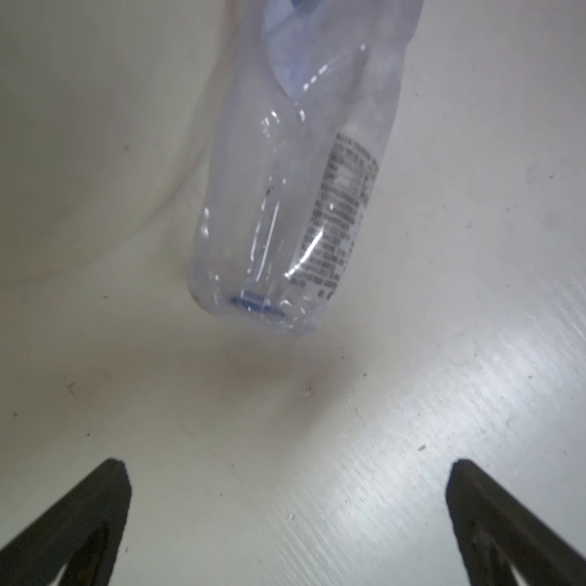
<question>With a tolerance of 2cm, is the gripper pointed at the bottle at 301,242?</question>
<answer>No</answer>
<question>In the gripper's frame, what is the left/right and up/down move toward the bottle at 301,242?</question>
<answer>The gripper should go 0.1in to the right and 2.3in up.</answer>
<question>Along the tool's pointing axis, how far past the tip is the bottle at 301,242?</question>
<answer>Close to 1.1in.</answer>
